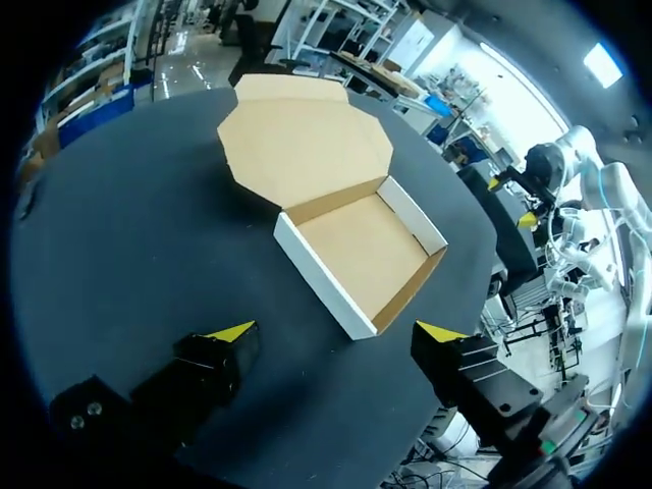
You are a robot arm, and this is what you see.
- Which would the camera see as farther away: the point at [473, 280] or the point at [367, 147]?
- The farther one is the point at [473, 280].
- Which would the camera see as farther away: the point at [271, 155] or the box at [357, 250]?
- The farther one is the box at [357, 250].
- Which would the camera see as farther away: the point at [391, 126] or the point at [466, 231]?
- The farther one is the point at [391, 126].
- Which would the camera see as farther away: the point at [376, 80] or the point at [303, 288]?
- The farther one is the point at [376, 80].
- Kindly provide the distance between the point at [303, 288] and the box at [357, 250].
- Just about 9.0 cm.
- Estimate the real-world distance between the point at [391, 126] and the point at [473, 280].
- Roughly 48.8 cm in a straight line.
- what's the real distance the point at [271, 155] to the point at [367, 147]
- Somewhere around 15.6 cm.
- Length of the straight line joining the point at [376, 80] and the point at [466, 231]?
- roughly 126.6 cm
